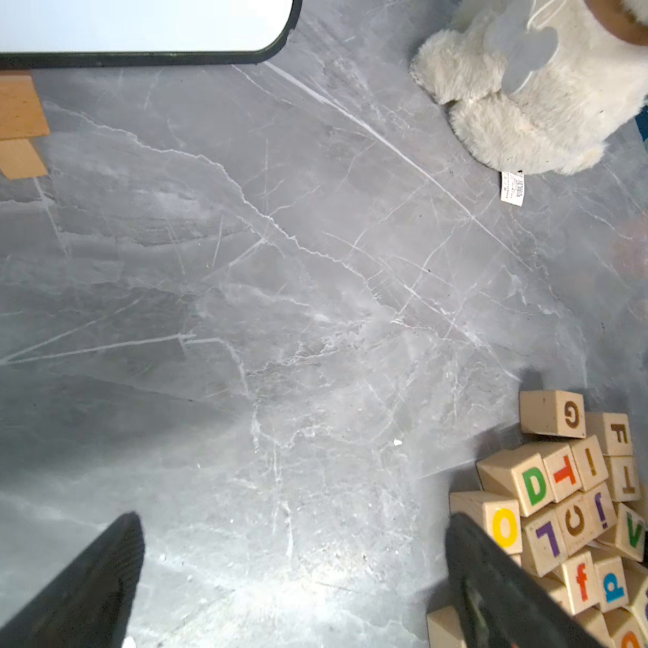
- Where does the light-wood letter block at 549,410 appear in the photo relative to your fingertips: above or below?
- Above.
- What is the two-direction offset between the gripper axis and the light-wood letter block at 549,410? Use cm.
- Right 18.0 centimetres and down 8.1 centimetres.
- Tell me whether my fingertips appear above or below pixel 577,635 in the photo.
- Above.
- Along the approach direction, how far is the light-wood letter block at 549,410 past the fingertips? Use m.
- 0.145 metres.
